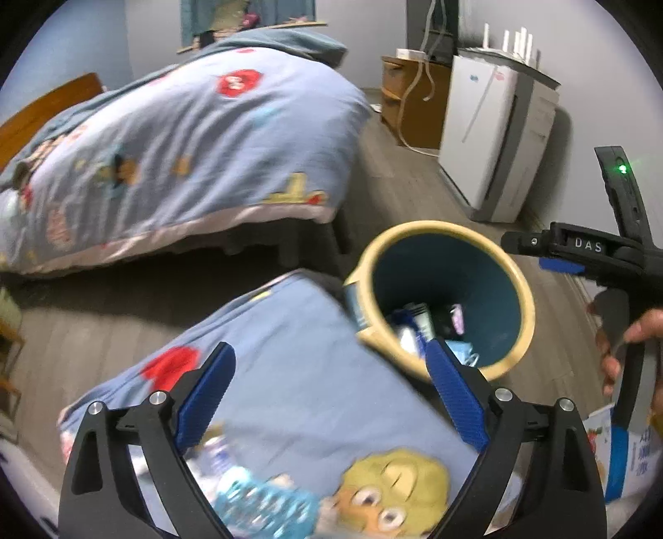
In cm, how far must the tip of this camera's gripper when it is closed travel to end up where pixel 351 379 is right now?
15.5

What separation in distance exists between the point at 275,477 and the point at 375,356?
17.7 cm

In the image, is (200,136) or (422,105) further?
(422,105)

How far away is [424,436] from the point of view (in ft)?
0.70

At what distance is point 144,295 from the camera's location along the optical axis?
0.62 m

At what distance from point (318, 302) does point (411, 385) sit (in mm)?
154

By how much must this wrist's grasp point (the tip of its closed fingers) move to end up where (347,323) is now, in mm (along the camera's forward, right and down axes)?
(175, 19, 25)

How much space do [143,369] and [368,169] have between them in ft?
3.46

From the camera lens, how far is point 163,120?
319 mm

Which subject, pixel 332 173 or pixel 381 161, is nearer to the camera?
pixel 332 173

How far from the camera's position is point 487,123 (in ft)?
1.92

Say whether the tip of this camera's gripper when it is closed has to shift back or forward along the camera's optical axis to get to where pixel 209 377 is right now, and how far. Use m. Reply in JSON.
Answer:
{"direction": "back", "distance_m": 0.047}

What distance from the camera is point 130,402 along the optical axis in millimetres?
220

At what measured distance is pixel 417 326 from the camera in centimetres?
44.5

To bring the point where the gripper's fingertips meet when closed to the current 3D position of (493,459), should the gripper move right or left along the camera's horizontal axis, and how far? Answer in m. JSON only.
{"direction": "right", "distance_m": 0.041}

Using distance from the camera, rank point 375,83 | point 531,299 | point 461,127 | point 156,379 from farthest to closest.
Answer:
point 375,83 → point 461,127 → point 531,299 → point 156,379

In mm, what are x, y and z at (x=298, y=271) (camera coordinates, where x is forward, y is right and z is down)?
(371, -49, -4)

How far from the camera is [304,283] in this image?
0.35 m

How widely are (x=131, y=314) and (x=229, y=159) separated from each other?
1.918 ft

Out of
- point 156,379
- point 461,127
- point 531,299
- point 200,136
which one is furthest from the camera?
point 461,127

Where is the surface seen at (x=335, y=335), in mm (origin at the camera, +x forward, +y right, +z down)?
(295, 4, 72)

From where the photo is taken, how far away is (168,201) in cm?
37.8

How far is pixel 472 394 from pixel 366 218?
77.7 cm

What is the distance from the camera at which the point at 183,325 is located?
564 millimetres

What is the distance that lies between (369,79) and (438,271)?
2.68m

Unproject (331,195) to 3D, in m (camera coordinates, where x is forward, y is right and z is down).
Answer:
(0.295, -0.001, -0.093)

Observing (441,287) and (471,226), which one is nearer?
(441,287)
